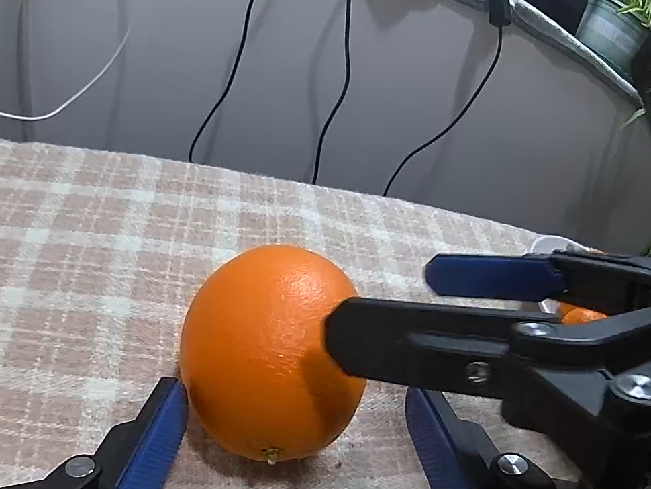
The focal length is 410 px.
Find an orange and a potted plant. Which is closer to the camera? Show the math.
Orange: pixel (267, 392), depth ~ 11.0 cm
Potted plant: pixel (603, 19), depth ~ 41.9 cm
Depths: 11.0 < 41.9
Closer to the camera: orange
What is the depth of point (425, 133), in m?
0.465
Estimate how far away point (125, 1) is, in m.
0.299
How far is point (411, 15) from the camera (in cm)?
35.1
